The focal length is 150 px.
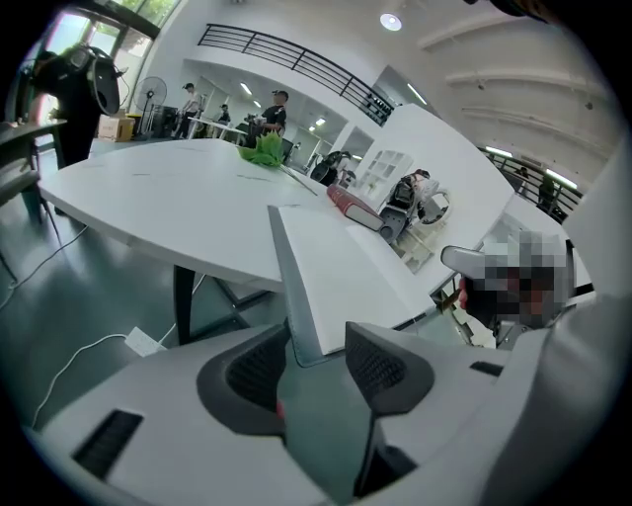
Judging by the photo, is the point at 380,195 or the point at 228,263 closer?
the point at 228,263

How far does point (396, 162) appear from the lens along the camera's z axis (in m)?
2.577

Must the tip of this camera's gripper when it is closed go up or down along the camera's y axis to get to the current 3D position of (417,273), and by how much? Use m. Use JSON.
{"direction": "down", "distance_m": 0.292}

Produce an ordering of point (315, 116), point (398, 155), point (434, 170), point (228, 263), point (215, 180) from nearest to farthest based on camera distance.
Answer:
point (228, 263)
point (215, 180)
point (434, 170)
point (398, 155)
point (315, 116)

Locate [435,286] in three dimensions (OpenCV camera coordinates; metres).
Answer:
(1.659, 0.491, 1.686)

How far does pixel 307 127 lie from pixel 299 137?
0.457 m

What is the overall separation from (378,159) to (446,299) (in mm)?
3535

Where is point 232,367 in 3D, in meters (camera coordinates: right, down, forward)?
(-0.034, 0.048, 0.048)

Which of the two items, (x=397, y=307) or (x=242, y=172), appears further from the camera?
(x=242, y=172)

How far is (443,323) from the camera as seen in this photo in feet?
7.152

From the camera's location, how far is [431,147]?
2099 mm

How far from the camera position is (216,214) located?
0.146 meters

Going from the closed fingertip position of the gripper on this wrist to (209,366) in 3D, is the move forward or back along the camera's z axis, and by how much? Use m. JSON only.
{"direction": "back", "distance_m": 0.066}

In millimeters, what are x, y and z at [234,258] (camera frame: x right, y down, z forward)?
(-66, 7, 116)

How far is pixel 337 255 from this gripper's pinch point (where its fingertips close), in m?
0.116

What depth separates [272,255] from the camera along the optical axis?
144 millimetres

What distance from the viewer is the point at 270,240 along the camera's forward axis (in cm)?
16.1

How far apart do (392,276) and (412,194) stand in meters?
1.632

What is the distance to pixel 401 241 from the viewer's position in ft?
6.098

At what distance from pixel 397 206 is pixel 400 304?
1.693 meters

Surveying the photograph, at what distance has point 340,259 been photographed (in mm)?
210

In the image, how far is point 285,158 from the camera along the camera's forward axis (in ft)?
11.747

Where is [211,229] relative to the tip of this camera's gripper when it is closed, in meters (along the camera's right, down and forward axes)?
(-0.105, -0.073, 0.016)

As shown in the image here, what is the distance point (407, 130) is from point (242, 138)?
12.364 feet

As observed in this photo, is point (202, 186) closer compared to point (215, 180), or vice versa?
point (202, 186)

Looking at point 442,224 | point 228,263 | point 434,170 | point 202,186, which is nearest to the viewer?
point 228,263

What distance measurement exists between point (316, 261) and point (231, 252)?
94 mm
